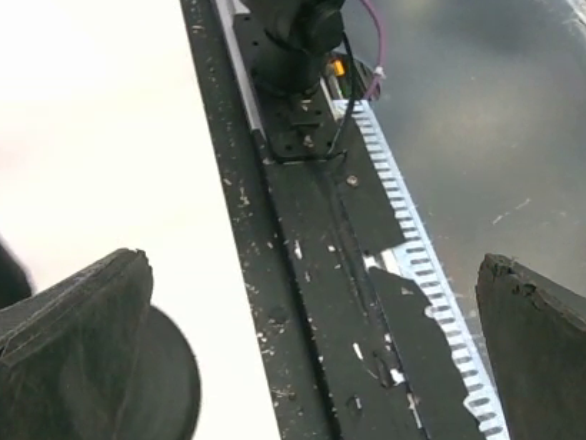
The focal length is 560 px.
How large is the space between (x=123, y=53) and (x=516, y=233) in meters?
0.412

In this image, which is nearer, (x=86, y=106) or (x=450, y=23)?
(x=86, y=106)

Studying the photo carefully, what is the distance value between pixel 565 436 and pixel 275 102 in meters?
0.466

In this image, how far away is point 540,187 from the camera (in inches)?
21.70

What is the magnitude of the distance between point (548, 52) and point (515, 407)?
2.231ft

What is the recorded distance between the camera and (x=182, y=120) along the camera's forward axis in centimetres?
51.4

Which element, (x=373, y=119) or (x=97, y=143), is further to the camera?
(x=373, y=119)

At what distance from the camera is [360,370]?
1.360 ft

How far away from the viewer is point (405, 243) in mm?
482

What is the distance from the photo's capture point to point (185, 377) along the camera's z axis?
0.917 ft

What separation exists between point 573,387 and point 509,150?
1.713 feet

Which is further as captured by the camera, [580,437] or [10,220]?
[10,220]

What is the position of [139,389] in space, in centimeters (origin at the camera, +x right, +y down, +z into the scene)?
(-7.1, 7.8, 26.8)

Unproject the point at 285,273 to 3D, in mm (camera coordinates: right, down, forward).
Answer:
(-6, 43, 457)

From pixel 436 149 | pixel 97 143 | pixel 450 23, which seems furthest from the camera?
pixel 450 23

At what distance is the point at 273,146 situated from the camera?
1.650 ft

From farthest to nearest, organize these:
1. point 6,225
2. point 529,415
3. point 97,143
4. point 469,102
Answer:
1. point 469,102
2. point 97,143
3. point 6,225
4. point 529,415

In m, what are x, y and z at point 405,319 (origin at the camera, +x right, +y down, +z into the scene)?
(0.089, 0.078, 0.440)

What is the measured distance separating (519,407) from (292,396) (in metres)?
0.301

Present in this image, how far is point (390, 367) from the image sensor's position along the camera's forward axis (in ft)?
1.377

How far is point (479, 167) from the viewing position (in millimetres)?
551

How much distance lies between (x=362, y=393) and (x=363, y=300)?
0.072 meters

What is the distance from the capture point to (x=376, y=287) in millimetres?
451
